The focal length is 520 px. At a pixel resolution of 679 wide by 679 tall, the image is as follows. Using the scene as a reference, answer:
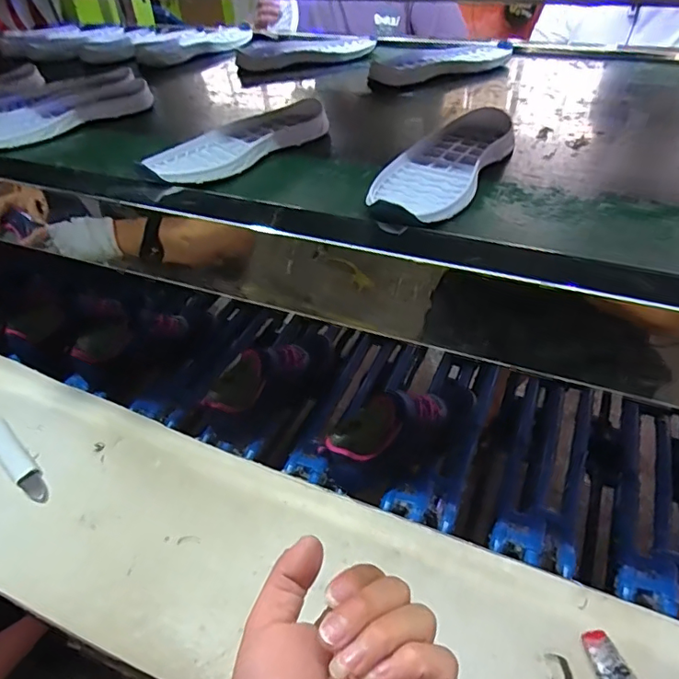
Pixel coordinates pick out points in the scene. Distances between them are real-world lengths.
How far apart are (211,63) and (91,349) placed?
1.885 ft

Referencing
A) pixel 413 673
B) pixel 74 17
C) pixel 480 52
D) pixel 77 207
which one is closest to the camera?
pixel 413 673

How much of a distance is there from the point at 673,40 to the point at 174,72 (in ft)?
3.52

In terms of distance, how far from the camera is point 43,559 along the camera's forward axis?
0.55m

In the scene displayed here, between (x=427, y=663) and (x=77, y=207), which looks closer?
(x=427, y=663)

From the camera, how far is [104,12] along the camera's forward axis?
1236 millimetres

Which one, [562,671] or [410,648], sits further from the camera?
[562,671]

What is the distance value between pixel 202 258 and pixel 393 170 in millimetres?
540

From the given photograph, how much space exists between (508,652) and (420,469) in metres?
0.25

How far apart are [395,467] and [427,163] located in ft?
1.27

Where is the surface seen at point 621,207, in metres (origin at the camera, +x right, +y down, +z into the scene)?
(0.253, -0.119, 0.463)

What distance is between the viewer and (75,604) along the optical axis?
516 mm

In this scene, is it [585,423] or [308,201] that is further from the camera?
[585,423]

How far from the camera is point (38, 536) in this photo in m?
0.57

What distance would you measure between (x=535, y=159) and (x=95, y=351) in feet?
2.23

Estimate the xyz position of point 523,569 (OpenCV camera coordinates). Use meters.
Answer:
(0.188, 0.234, 0.526)

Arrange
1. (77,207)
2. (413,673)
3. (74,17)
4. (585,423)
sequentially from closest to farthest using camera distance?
(413,673) → (585,423) → (77,207) → (74,17)

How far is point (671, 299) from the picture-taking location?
0.36 m

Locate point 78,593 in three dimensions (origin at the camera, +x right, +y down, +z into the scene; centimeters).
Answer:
(-26.5, 25.9, 52.4)

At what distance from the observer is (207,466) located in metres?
0.63

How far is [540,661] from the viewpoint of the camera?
45.9 cm

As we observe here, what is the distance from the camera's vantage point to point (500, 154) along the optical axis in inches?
21.46

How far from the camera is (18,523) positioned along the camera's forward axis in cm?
58.3
